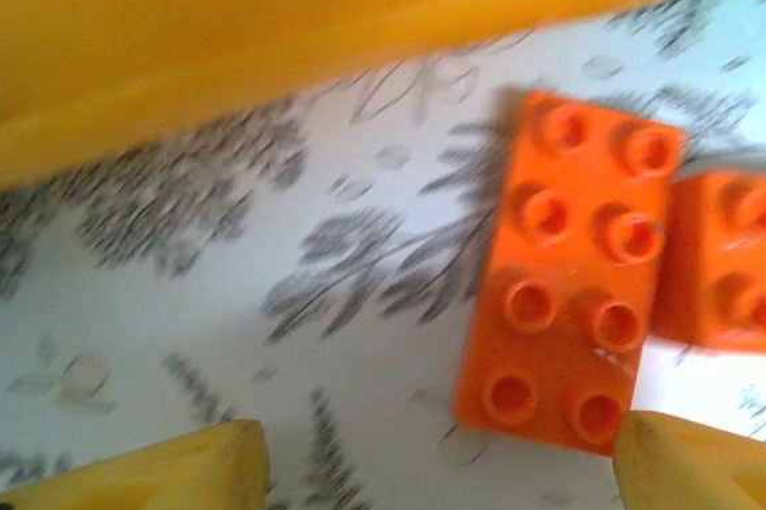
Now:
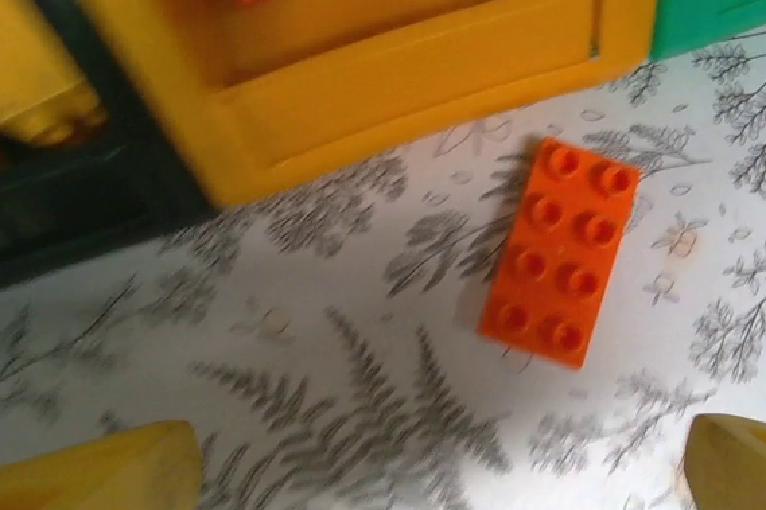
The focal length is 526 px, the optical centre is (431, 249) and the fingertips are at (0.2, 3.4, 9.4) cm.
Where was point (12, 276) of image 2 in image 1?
out of view
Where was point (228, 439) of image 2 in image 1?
out of view
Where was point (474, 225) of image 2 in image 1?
[410, 233]
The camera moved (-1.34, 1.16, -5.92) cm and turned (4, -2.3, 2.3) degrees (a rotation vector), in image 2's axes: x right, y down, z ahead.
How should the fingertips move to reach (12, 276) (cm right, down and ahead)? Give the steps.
In image 1: out of view, so can't triangulate
Depth: about 13.0 cm
Right of the camera = (x - centre x) * depth / focal length = (12 - 431) * 13.0 / 526 = -10.4 cm
Down from the camera = (y - centre y) * depth / focal length = (276 - 249) * 13.0 / 526 = 0.7 cm
Offset = (right, down, depth) - fingertips = (-10.4, 0.7, 13.0) - (0.2, 3.4, 9.4) = (-10.6, -2.7, 3.6) cm
Is that point where the fingertips would close? no
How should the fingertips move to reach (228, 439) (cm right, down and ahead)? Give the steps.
In image 1: out of view, so can't triangulate
Depth: about 15.3 cm
Right of the camera = (x - centre x) * depth / focal length = (228 - 431) * 15.3 / 526 = -5.9 cm
Down from the camera = (y - centre y) * depth / focal length = (439 - 249) * 15.3 / 526 = 5.5 cm
Offset = (right, down, depth) - fingertips = (-5.9, 5.5, 15.3) - (0.2, 3.4, 9.4) = (-6.1, 2.1, 5.9) cm
Is that point where the fingertips would close? no
